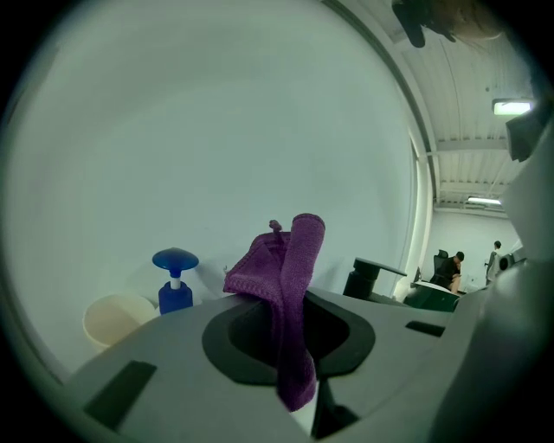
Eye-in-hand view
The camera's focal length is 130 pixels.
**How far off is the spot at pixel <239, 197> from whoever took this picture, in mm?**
148 mm

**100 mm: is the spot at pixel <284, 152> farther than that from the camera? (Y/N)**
Y

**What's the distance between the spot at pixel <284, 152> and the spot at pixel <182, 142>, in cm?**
12.7 cm

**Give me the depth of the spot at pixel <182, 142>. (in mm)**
109 mm

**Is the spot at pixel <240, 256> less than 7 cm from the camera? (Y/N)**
N

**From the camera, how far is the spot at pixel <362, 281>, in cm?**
19.0 cm

